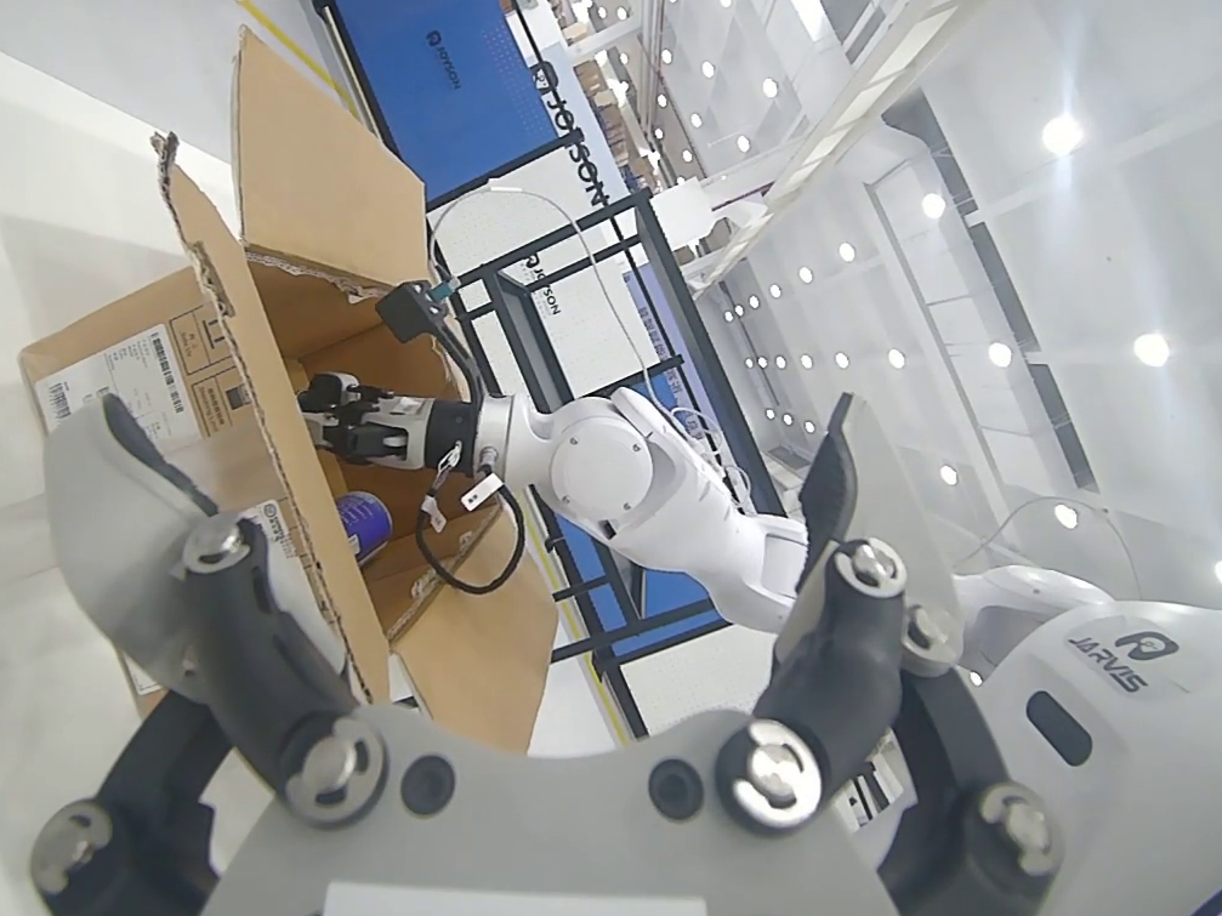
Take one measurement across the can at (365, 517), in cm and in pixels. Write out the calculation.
Real size: about 5.3 cm
Edge pixels: (355, 492), (378, 548)
Apparent size = sqrt((378 - 355)^2 + (548 - 492)^2) = 61 px
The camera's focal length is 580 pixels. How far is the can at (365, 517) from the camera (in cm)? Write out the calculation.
Depth = focal length * real size / apparent size = 580 * 5.3 / 61 = 50.4 cm
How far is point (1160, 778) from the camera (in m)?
0.277
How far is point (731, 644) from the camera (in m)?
3.207
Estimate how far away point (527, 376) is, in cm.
115.9
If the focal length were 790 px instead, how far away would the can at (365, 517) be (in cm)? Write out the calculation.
Depth = focal length * real size / apparent size = 790 * 5.3 / 61 = 68.6 cm
